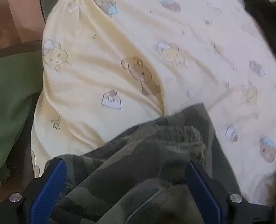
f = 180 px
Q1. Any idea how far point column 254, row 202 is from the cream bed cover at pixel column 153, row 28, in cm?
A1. 34.7 centimetres

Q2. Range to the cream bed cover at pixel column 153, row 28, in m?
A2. 0.311 metres

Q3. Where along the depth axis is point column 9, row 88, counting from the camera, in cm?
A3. 22.4 centimetres

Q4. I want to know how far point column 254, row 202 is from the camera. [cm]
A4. 21.2 centimetres

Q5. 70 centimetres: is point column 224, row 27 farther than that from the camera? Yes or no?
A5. No

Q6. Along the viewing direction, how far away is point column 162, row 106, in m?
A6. 0.255 metres

